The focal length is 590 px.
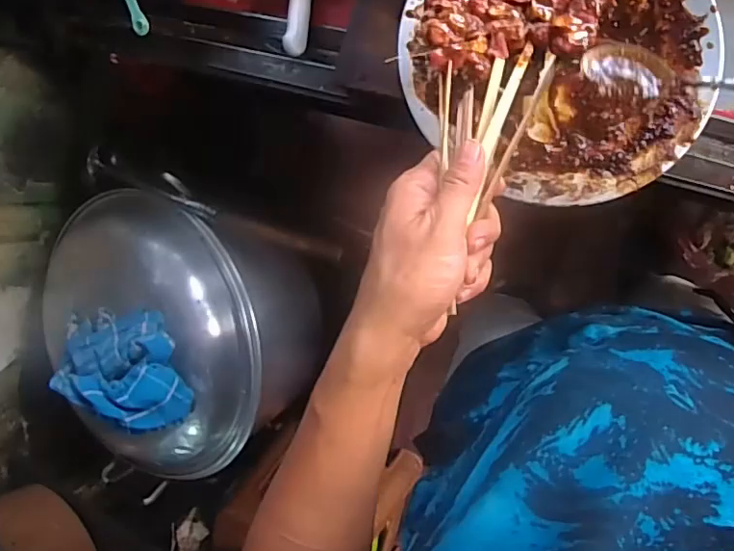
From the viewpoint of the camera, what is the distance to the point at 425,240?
1.051 feet

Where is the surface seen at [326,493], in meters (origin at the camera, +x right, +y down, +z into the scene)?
(-0.031, 0.131, 0.345)

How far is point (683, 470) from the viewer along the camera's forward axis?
247mm

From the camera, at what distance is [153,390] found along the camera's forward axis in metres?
0.605

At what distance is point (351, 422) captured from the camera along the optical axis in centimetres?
34.0

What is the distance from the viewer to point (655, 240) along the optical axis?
1.079 m

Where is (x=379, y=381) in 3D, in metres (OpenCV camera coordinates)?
(0.005, 0.061, 0.340)

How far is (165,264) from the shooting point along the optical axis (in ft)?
2.194

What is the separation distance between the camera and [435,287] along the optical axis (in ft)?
1.063

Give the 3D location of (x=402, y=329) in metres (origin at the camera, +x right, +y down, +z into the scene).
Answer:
(0.019, 0.030, 0.328)

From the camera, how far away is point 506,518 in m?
0.255

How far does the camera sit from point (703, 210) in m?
0.967
